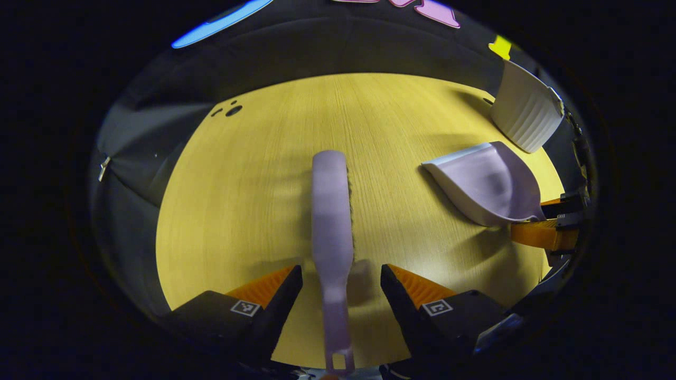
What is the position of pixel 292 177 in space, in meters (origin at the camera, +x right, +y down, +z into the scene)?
(-0.062, -0.025, 0.229)

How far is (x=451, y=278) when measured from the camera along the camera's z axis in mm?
143

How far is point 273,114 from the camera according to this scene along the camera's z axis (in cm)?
31.7

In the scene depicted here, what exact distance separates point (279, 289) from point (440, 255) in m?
0.18

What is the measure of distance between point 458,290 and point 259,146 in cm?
39.4

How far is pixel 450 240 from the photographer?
166mm

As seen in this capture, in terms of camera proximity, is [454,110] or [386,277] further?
[454,110]

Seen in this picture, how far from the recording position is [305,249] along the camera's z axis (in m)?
0.18

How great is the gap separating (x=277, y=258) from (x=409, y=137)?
0.914ft

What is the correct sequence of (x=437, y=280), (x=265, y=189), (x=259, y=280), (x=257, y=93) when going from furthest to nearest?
1. (x=257, y=93)
2. (x=265, y=189)
3. (x=437, y=280)
4. (x=259, y=280)

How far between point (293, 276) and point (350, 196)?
5.00 inches

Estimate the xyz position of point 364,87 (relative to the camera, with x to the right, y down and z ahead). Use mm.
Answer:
(67, -303, 345)

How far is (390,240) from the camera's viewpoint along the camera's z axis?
0.18 m

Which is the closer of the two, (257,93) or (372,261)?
(372,261)

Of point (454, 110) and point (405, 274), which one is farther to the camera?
point (454, 110)

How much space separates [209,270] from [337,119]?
35.6 cm

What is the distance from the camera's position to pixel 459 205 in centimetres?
18.0

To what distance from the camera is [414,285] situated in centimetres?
9.2

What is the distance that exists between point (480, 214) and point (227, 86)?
2.431 feet

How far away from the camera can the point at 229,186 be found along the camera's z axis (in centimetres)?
23.4

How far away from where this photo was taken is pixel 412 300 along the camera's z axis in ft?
0.24

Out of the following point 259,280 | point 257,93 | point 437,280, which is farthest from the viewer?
point 257,93

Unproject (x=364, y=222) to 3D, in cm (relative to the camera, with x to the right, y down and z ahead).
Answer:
(3.1, 3.9, 19.0)
